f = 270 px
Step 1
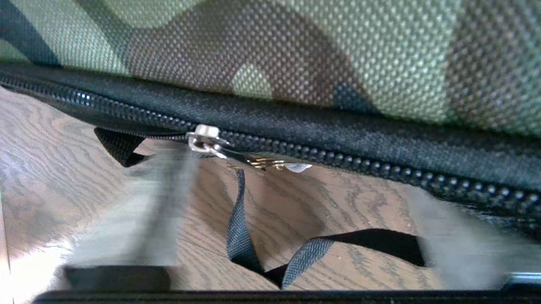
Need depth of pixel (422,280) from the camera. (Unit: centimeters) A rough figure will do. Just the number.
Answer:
20
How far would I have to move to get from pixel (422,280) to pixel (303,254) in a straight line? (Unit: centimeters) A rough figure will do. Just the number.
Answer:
9
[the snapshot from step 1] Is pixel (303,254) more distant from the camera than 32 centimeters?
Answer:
No
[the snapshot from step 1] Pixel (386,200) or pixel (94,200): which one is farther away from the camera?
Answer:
pixel (94,200)
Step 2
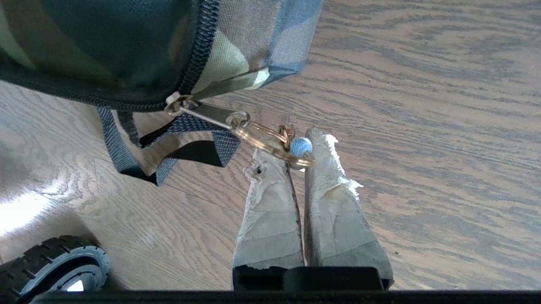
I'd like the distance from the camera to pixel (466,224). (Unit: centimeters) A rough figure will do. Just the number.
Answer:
23
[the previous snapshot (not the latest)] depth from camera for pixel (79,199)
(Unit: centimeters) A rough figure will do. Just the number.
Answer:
39
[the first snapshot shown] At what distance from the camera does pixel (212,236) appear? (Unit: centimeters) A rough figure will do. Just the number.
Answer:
28
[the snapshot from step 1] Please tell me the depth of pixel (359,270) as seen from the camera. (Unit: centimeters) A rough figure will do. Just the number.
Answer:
22
